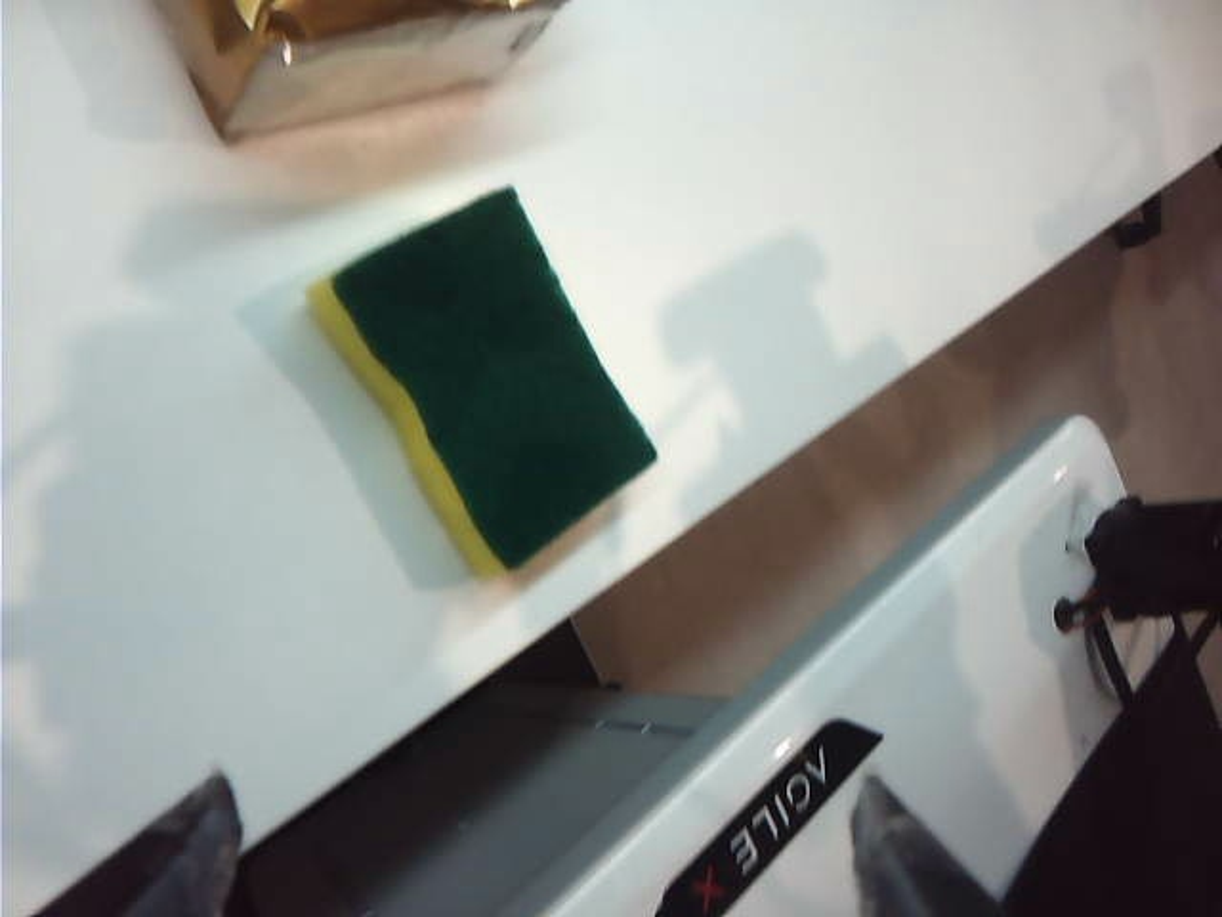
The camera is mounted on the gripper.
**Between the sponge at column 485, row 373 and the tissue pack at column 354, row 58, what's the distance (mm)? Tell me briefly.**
About 93 mm apart.

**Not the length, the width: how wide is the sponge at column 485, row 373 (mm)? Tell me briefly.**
The sponge at column 485, row 373: about 69 mm.

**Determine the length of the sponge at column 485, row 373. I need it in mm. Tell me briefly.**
Probably 101 mm.

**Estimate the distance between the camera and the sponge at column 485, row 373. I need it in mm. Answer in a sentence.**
Its depth is about 267 mm.

